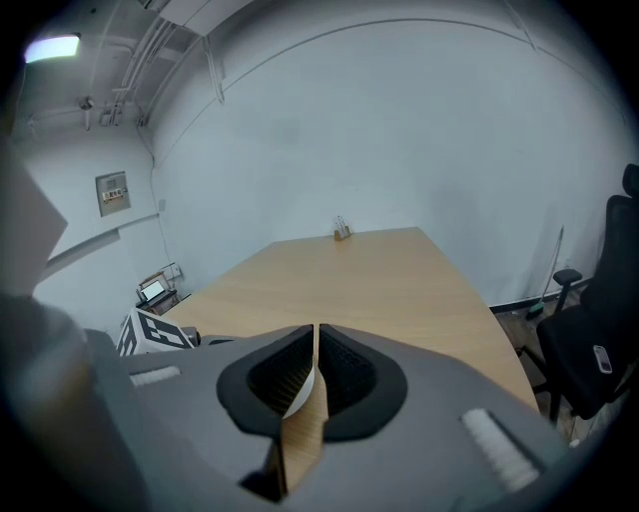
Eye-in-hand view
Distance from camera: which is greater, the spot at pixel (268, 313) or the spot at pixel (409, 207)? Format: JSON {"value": "spot at pixel (409, 207)"}
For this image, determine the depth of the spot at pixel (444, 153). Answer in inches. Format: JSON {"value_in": 21.7}
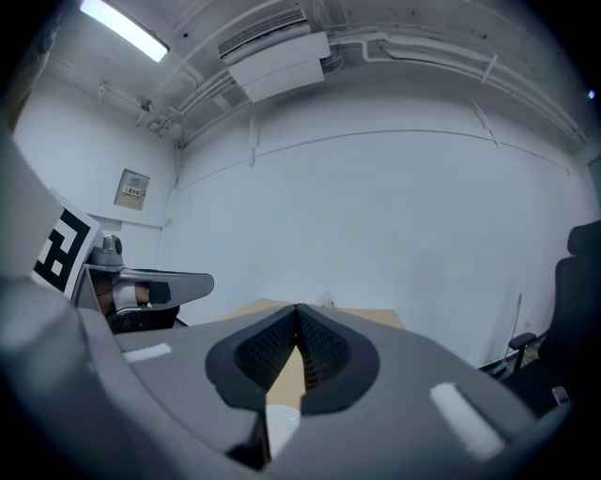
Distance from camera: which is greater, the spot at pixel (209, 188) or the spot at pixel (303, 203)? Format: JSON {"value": "spot at pixel (209, 188)"}
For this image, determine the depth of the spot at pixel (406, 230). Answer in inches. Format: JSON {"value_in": 31.6}
